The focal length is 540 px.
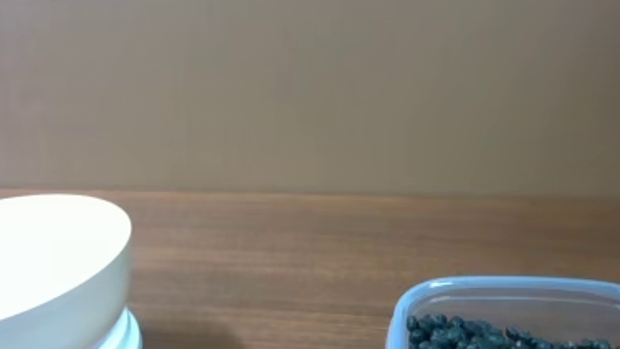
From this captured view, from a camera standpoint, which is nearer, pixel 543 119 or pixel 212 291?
pixel 212 291

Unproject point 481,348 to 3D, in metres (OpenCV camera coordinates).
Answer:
(0.095, 0.096, 0.282)

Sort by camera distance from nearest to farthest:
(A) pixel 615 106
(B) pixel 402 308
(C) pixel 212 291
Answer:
1. (B) pixel 402 308
2. (C) pixel 212 291
3. (A) pixel 615 106

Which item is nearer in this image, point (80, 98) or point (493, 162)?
point (493, 162)

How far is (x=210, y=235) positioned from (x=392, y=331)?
31.4cm

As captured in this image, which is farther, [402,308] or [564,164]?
[564,164]

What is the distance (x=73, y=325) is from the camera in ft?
0.997

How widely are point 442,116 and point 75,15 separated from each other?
0.421 meters

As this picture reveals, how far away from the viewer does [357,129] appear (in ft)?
2.022

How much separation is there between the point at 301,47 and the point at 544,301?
385 mm

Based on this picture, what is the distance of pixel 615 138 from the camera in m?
0.562

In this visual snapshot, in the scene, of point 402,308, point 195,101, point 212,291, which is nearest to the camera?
point 402,308

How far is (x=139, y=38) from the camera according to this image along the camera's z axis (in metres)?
0.627

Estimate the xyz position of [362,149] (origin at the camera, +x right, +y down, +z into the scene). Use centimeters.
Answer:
(6.3, -2.8, 62.4)

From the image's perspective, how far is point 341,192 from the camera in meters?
0.648

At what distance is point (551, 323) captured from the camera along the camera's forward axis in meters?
0.314

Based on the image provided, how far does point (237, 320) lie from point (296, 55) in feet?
0.993

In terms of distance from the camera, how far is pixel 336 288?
0.457 m

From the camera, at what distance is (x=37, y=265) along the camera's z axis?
410 mm

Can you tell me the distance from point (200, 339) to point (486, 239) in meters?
0.286

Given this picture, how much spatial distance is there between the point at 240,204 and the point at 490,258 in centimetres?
29.3

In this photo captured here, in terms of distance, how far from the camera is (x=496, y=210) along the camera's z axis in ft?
1.878

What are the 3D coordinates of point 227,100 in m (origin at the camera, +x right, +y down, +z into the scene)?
(-0.092, -0.084, 0.633)
